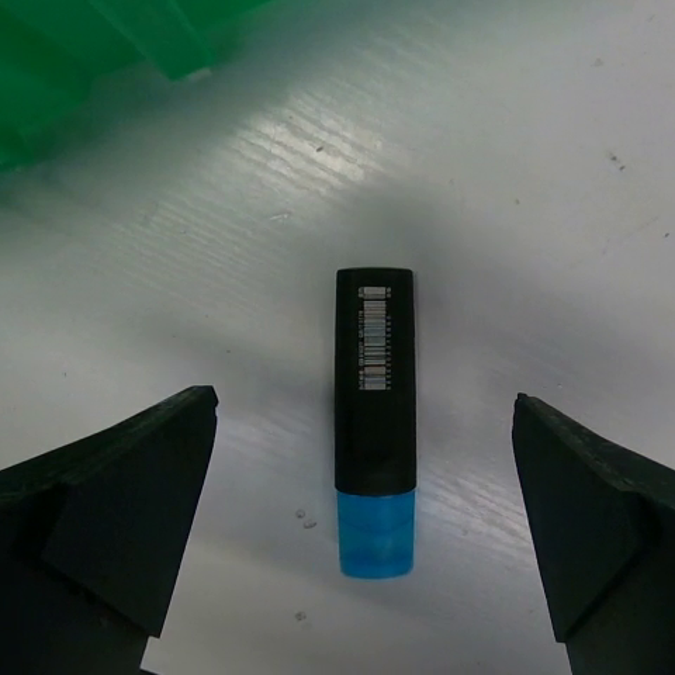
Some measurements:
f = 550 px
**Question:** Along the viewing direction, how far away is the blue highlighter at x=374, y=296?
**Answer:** Depth: 168mm.

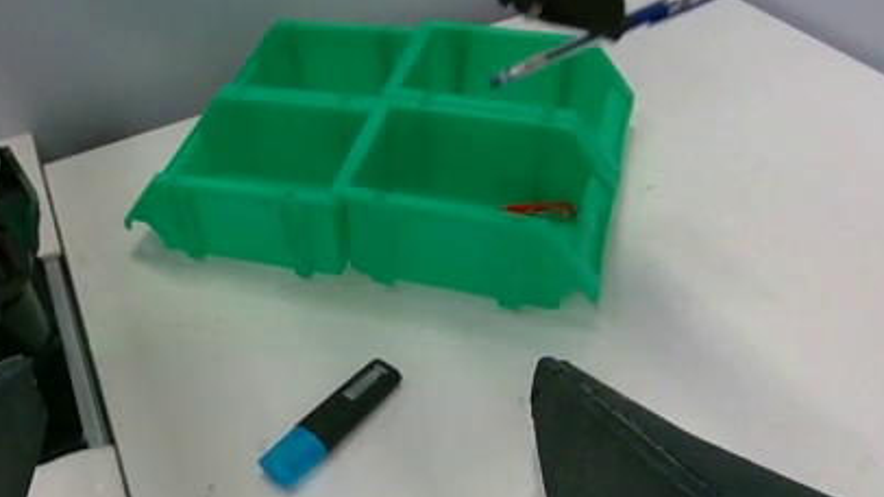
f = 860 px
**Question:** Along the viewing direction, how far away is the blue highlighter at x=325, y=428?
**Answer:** Depth: 506mm.

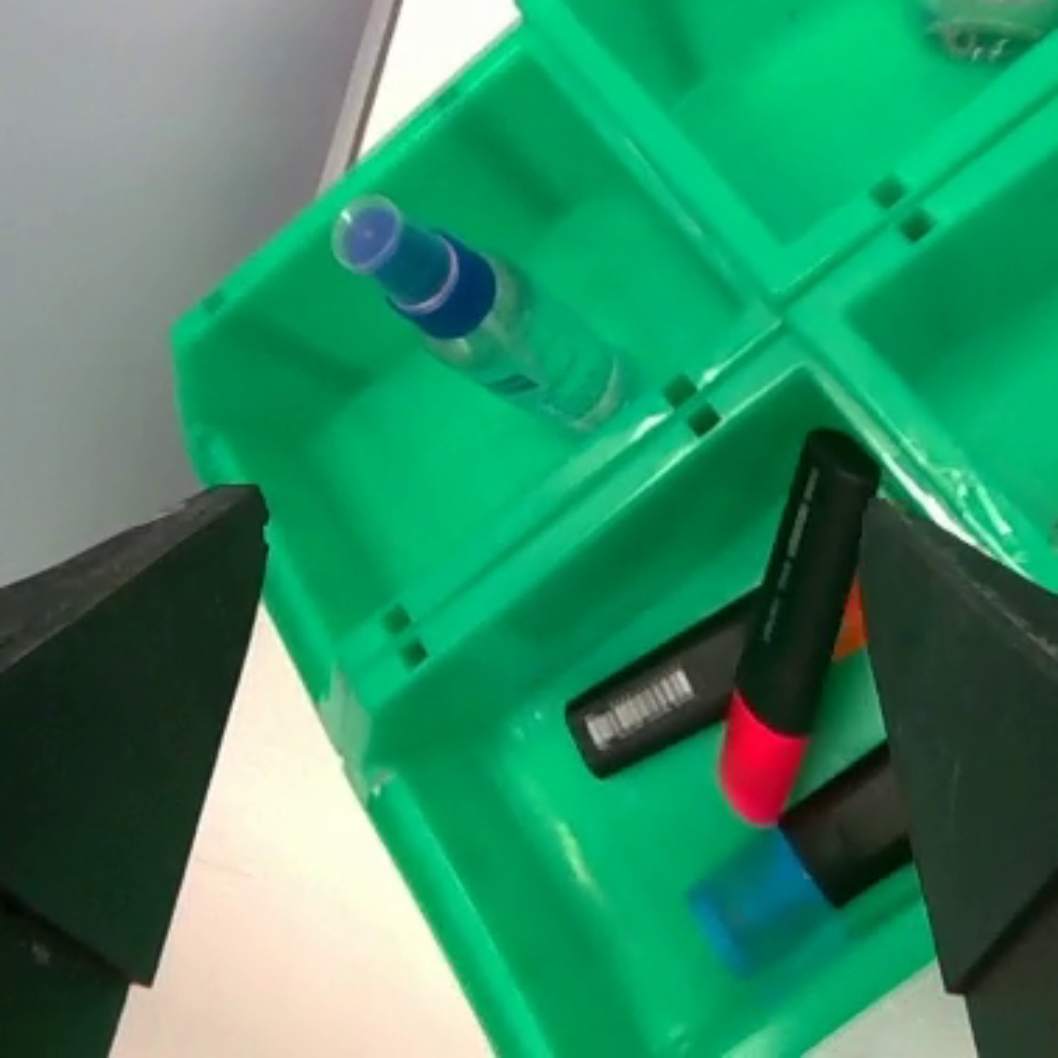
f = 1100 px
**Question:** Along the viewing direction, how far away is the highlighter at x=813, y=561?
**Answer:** Depth: 252mm.

